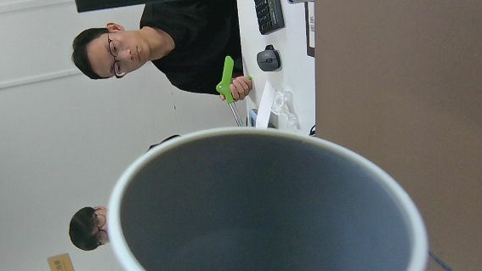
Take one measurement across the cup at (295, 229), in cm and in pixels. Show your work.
Actual size ≈ 8.5 cm
Edge pixels: (109, 229), (424, 229)
Size in the image = 424 - 109 = 315 px
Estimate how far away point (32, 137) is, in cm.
250.5
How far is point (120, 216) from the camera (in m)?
0.109
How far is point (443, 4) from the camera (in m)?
0.374
